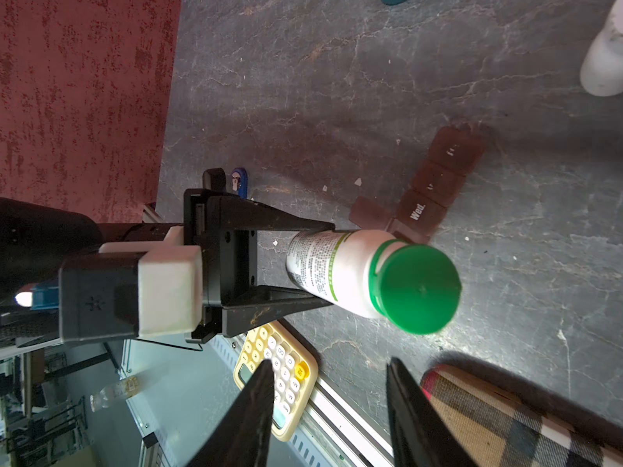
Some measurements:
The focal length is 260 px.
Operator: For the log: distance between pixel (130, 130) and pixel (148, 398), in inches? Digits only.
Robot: 25.1
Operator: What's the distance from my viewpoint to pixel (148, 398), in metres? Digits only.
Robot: 0.735
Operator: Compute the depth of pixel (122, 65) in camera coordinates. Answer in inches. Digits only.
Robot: 21.9
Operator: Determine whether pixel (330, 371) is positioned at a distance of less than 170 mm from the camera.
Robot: Nope.
